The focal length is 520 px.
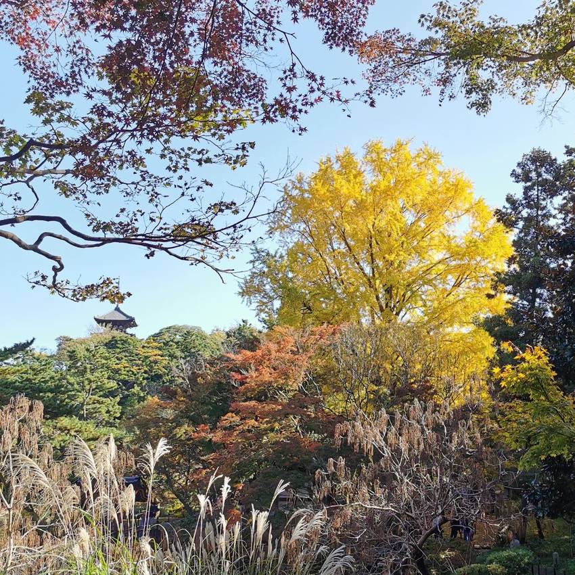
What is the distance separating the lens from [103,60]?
4.42 meters

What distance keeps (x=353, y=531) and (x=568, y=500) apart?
3.38 metres

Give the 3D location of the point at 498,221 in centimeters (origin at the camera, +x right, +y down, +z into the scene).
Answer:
(480, -150, 1188)

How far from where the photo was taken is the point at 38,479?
11.6 ft

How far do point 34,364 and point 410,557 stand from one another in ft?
45.8

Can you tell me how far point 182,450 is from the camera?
36.2 ft

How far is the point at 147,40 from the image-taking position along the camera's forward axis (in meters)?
4.30

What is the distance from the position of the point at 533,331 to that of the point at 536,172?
9633mm

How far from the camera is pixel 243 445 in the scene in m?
8.26

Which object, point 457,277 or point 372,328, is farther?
point 457,277

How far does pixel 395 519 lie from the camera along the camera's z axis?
6.62 metres

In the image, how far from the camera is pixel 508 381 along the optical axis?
289 inches

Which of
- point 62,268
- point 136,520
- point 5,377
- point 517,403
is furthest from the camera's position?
point 5,377

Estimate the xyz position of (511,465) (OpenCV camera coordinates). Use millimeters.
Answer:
(3275, 2593, 7637)

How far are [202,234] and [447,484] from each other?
4050 millimetres

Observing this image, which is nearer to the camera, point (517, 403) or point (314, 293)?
point (517, 403)

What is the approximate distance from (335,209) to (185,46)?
26.6 feet

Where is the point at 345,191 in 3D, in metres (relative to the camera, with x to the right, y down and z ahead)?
(1.33, -2.22, 12.05)

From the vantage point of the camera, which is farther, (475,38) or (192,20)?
(475,38)

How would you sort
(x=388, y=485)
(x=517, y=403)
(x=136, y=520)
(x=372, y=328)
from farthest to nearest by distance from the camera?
(x=372, y=328) > (x=517, y=403) > (x=388, y=485) > (x=136, y=520)

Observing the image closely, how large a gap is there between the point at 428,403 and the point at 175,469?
6.19m

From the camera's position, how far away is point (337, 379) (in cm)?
960

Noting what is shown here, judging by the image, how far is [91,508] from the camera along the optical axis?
395cm
